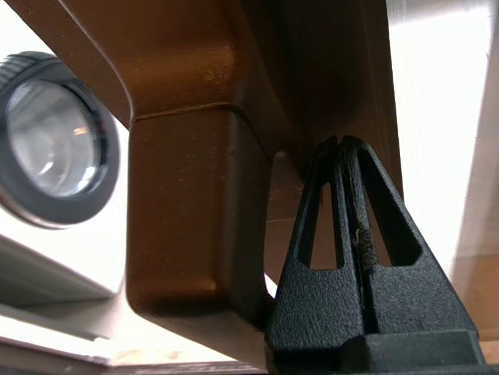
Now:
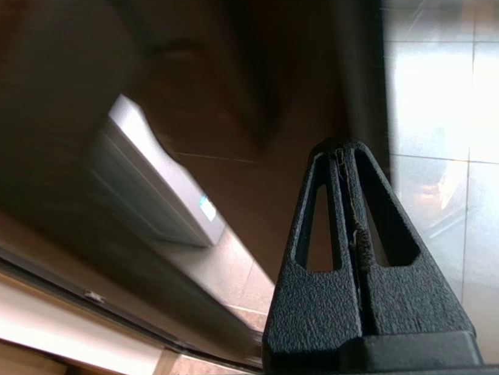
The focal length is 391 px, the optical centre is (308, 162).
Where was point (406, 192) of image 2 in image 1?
hidden
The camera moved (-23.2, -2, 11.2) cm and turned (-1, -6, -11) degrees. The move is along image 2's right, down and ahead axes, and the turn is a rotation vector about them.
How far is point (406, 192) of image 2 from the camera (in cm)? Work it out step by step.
In image 1: hidden, so can't triangulate
Depth by eye ~ 130.8 cm
